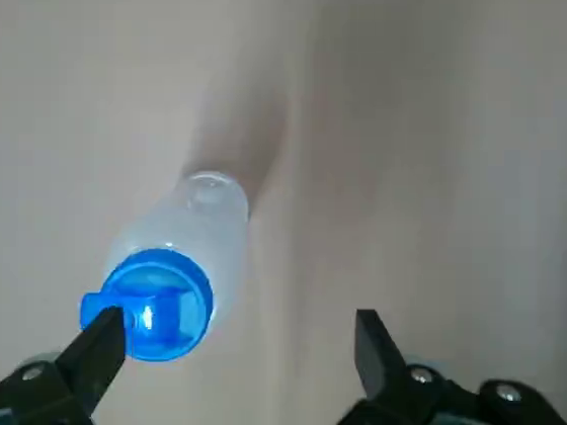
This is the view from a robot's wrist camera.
Is the gripper's horizontal pixel coordinate larger or smaller than the blue cap at (x=161, y=288)'s, when x is measured from the right edge of the camera image?
Smaller
Which side of the blue cap at (x=161, y=288) would you tap to send it toward the middle of the picture, right or left?
Left
